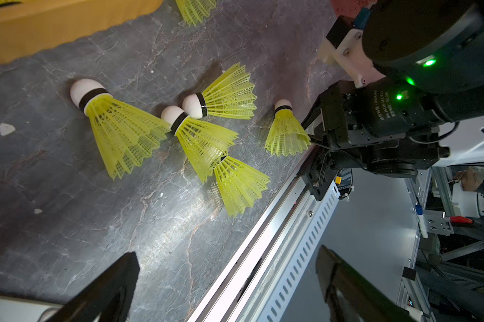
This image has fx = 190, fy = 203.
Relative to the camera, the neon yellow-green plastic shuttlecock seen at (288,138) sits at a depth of 10.7 inches.
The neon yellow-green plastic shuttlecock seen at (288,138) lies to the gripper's right.
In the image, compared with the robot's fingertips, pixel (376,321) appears lower.
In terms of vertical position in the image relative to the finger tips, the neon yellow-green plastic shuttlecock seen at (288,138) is further up.
